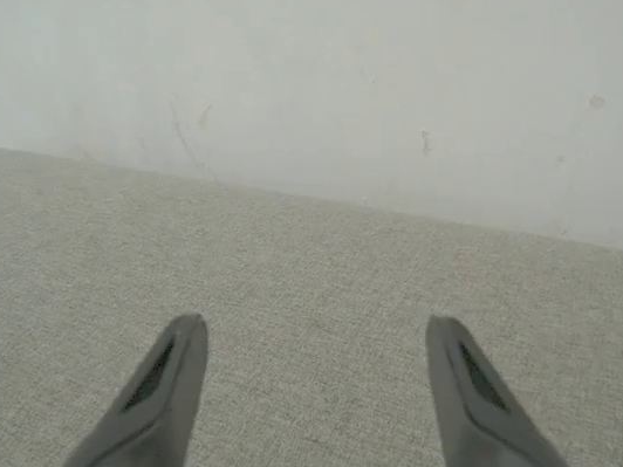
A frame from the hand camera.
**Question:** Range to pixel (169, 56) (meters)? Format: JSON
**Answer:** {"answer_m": 0.572}

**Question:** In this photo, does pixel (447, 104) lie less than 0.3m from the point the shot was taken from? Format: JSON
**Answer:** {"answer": false}

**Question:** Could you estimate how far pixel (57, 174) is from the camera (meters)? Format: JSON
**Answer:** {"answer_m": 0.490}

